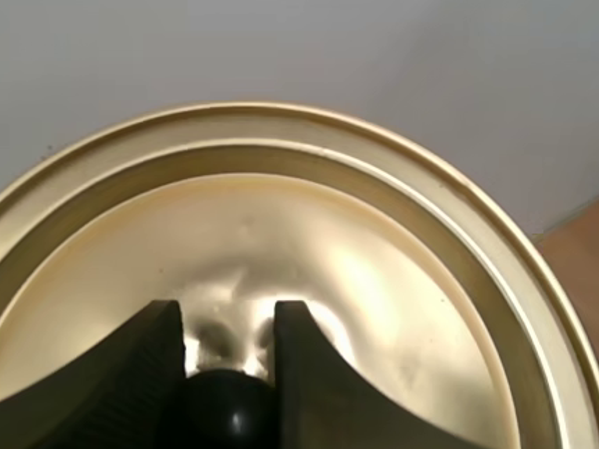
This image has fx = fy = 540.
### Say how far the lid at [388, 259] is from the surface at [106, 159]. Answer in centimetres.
approx. 8.0 cm

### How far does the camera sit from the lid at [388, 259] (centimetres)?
approx. 14.6 cm

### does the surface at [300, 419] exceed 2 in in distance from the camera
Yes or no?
yes

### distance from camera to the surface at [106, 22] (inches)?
approx. 8.6 in

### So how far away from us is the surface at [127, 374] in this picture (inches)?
approx. 3.6 in

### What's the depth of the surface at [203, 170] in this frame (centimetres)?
approx. 14.8 cm

